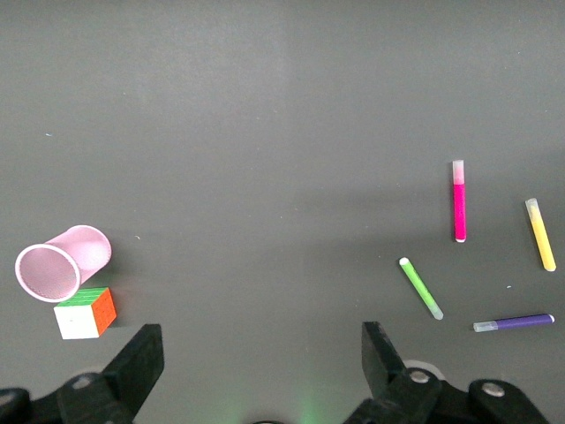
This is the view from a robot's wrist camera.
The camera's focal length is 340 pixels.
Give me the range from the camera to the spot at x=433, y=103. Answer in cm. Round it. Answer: 50
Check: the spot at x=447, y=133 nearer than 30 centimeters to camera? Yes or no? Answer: No.
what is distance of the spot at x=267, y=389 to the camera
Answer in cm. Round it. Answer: 65
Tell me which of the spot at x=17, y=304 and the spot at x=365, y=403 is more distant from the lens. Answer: spot at x=17, y=304
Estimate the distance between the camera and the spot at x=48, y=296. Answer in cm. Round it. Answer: 49
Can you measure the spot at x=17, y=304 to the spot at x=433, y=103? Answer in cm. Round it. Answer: 77
